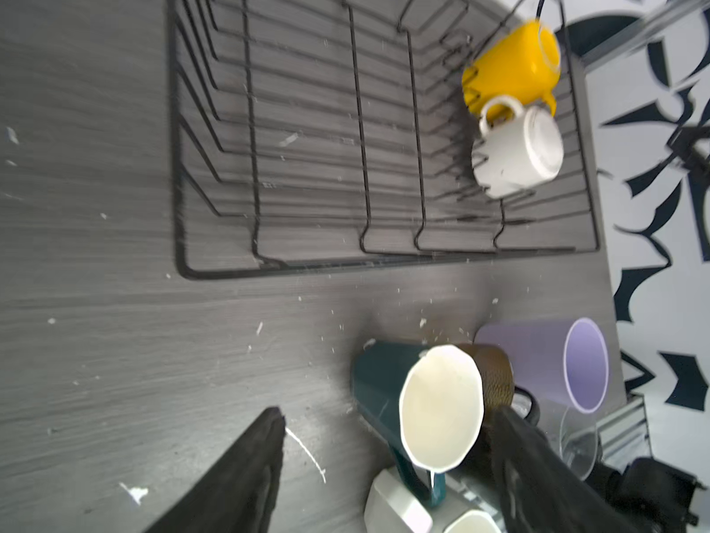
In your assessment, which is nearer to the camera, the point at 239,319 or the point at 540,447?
the point at 540,447

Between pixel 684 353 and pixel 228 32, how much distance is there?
0.88 metres

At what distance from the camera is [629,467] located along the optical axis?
0.37m

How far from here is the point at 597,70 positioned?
65.4cm

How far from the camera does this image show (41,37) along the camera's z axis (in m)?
0.23

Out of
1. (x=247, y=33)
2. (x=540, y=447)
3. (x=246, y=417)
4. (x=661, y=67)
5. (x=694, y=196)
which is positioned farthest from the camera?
(x=661, y=67)

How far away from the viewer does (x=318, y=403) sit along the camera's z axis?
0.973 ft

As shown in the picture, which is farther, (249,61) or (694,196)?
(694,196)

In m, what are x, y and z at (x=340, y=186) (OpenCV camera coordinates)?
(-0.014, -0.082, 0.322)

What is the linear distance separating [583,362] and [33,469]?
479 mm

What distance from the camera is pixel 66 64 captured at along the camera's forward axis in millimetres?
236

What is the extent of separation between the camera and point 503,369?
11.98 inches

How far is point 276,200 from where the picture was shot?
0.961 ft

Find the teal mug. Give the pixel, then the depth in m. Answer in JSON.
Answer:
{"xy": [375, 391], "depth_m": 0.239}

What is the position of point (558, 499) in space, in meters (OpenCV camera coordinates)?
(0.042, 0.044, 0.058)

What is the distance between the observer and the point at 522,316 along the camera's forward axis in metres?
0.44

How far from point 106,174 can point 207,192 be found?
0.215 ft

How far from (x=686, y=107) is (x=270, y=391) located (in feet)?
2.85
